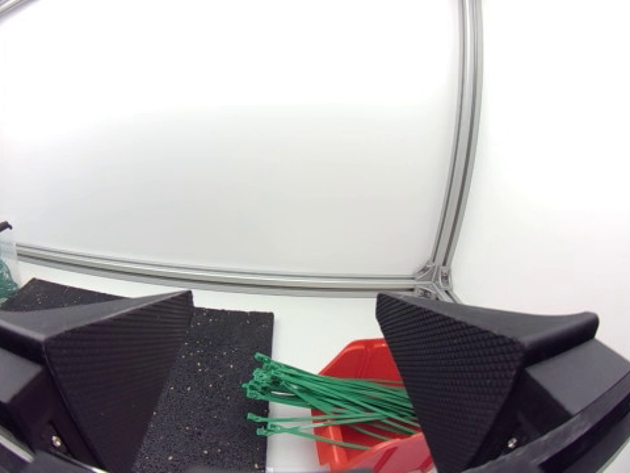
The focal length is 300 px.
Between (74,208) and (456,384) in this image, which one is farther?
(74,208)

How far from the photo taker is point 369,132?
1.850 ft

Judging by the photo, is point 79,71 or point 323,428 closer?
point 323,428

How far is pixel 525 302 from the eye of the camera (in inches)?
15.36

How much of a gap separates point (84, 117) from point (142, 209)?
0.264m

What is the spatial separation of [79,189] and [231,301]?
1.505 feet

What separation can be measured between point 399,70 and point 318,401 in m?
0.585

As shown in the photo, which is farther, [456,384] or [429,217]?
[429,217]

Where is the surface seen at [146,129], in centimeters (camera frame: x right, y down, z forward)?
(-34.5, -22.0, 51.6)

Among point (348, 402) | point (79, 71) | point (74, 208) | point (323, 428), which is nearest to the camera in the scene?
point (323, 428)

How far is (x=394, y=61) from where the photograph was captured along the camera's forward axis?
1.675 ft

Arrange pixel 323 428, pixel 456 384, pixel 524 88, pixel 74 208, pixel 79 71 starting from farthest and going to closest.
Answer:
1. pixel 74 208
2. pixel 79 71
3. pixel 524 88
4. pixel 323 428
5. pixel 456 384

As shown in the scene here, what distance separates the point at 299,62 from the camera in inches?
19.69

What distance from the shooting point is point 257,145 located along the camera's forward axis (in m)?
0.555

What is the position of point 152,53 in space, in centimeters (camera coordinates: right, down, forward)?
(-32.2, -37.2, 45.6)

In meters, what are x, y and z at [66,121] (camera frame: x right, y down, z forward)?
(-0.575, -0.264, 0.476)

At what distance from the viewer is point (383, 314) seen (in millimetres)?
113

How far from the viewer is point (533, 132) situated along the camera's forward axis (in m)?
0.369

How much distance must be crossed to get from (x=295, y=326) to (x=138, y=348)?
1.587 ft

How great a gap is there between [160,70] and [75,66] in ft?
0.799

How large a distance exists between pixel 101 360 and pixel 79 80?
0.723 metres

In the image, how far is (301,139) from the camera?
1.833ft

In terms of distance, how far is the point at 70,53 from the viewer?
413mm
